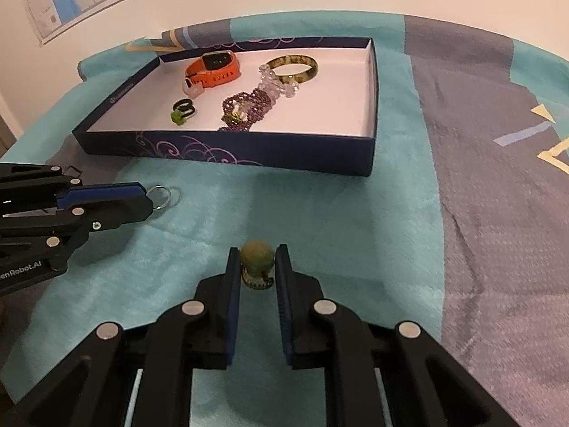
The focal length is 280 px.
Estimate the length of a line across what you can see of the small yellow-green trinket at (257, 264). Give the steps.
True size ≈ 2.4 cm
Edge pixels: (257, 240), (257, 289)
Apparent size = 289 − 240 = 49 px
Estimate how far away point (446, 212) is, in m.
0.137
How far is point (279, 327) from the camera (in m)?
0.120
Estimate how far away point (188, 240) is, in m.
0.167
